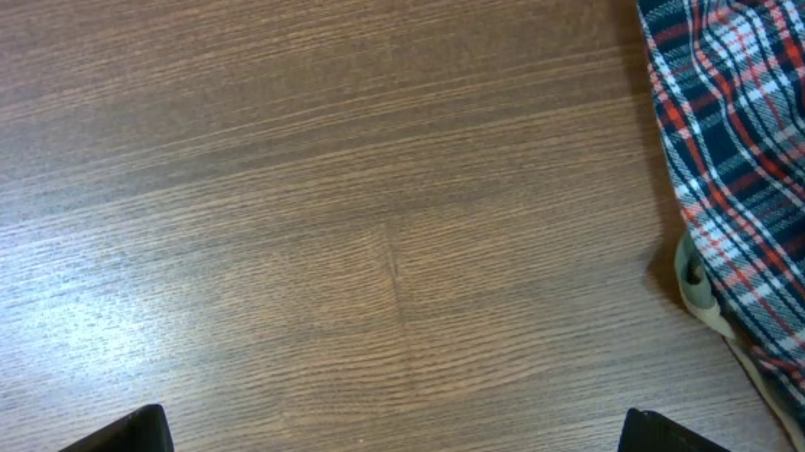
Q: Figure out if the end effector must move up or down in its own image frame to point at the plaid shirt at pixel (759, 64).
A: up
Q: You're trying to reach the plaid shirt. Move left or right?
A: right
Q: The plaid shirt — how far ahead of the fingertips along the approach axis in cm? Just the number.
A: 19.5
